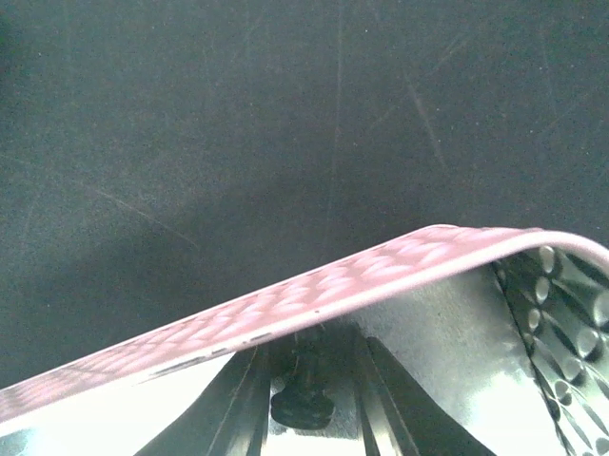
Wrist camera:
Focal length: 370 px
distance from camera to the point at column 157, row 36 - 0.104 m
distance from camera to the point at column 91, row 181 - 0.105 m
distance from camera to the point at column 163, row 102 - 0.104 m
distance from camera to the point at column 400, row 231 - 0.101 m
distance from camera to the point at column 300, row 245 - 0.102 m
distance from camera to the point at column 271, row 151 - 0.103 m
